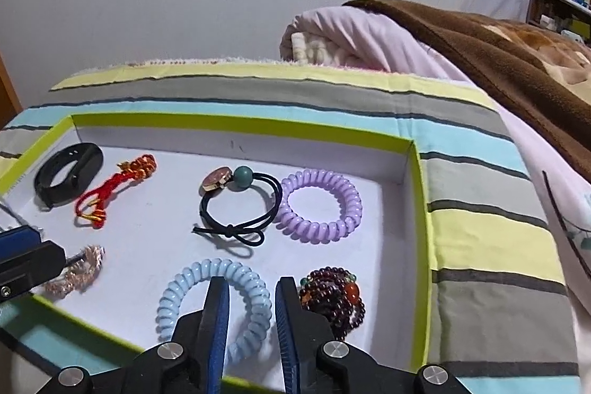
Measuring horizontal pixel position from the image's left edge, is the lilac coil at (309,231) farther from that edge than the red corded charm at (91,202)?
yes

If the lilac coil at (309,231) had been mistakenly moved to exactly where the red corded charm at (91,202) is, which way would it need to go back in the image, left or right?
right

